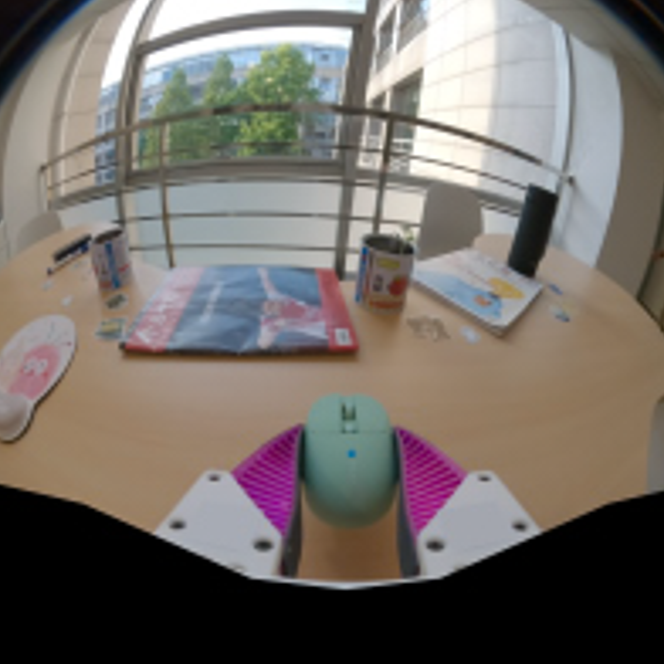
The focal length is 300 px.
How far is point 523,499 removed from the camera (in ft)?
0.584

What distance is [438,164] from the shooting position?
1.416 meters

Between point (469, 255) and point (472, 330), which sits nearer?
point (472, 330)

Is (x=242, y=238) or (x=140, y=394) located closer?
(x=140, y=394)

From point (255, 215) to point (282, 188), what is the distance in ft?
0.730

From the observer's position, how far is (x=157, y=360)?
0.279 meters

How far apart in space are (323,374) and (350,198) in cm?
153.0

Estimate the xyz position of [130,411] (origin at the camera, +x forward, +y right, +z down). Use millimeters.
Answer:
(222, -190, 76)

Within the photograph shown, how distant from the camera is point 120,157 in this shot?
4.181 feet

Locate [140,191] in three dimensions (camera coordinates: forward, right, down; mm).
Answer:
(1473, -1278, -903)

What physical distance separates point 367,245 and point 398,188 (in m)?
1.423

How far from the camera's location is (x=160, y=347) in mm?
285

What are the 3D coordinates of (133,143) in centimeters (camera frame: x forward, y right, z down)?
(128.3, -132.9, -120.4)

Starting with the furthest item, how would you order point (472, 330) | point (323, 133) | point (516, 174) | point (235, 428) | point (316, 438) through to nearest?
point (516, 174) → point (323, 133) → point (472, 330) → point (235, 428) → point (316, 438)

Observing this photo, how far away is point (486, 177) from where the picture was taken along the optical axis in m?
1.528

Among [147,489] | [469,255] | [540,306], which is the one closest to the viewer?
[147,489]

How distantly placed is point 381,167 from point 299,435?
163.4 cm

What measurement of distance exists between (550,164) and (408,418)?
239.7 cm

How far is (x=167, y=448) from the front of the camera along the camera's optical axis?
0.663ft

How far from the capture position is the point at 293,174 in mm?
1516

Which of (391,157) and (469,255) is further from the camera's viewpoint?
(391,157)

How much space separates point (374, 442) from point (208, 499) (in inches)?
3.12

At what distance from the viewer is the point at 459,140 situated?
1370mm
